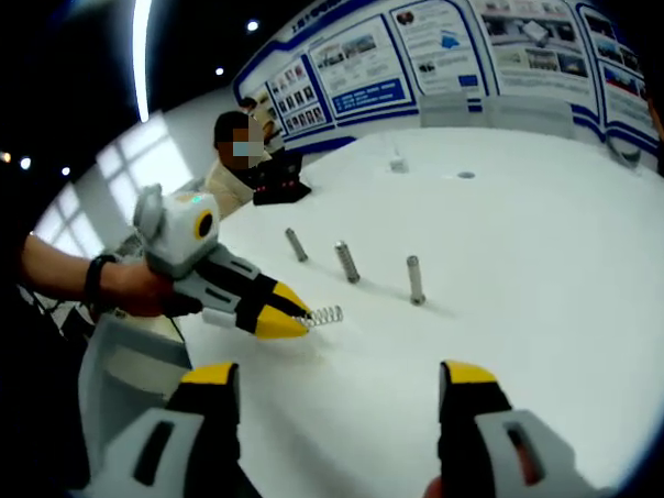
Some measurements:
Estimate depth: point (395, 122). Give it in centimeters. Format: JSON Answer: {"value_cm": 216.0}
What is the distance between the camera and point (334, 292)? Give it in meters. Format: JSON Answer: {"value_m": 0.287}
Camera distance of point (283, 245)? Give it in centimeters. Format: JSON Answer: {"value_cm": 43.8}
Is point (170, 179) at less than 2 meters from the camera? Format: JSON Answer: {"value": false}
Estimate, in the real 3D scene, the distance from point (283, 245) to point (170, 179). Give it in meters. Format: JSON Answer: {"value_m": 4.249}
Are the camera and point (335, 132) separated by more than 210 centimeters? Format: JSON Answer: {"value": true}
